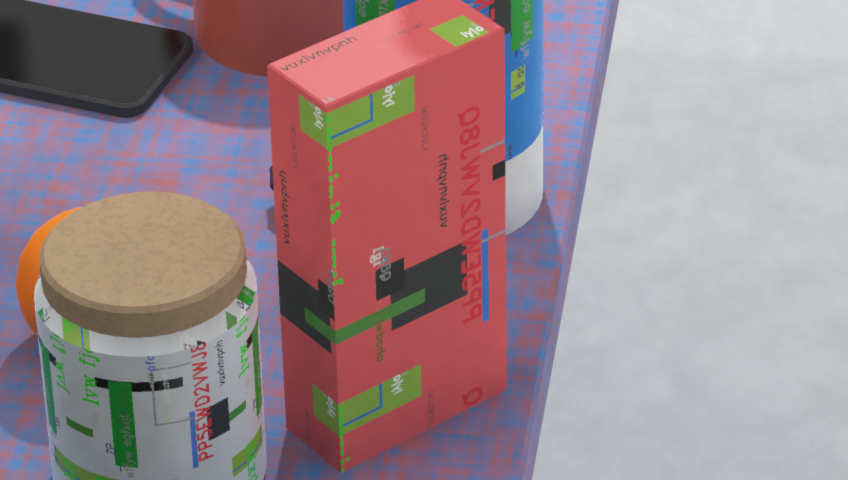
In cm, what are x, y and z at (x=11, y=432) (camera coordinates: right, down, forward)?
(-17.2, 8.0, 145.5)

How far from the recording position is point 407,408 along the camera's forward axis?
143.6 cm

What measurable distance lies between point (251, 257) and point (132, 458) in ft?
0.669

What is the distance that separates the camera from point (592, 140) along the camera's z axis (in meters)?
1.666

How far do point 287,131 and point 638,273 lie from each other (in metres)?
1.619

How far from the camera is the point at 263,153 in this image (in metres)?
1.620

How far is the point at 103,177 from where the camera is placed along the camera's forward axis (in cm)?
160.7

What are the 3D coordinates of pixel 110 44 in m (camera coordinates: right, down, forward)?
(-0.151, -0.094, 1.684)

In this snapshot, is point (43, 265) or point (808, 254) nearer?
point (43, 265)

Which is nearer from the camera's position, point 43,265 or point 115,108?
point 43,265

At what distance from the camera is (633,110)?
3.158m

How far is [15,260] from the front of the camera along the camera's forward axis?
155.5 cm

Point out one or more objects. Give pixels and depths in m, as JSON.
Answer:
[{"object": "jar", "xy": [150, 343], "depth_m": 1.340}]

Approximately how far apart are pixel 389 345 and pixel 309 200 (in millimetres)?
82

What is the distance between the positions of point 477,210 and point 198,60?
1.041 ft

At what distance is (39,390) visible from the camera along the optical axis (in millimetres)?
1478

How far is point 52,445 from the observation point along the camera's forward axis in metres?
1.400

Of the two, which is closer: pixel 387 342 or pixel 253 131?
pixel 387 342
